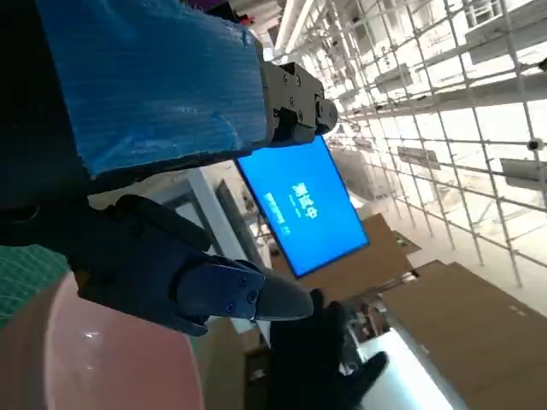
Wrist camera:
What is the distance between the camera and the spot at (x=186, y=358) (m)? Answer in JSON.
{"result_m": 0.346}

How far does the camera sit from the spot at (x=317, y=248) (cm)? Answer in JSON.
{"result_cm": 138.9}

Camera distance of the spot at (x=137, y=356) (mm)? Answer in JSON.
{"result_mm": 332}

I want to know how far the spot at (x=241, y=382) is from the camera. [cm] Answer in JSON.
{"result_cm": 303.5}

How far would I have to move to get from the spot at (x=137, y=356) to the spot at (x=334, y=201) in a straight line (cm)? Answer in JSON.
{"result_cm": 113.5}

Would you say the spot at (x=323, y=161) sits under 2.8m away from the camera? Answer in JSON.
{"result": true}

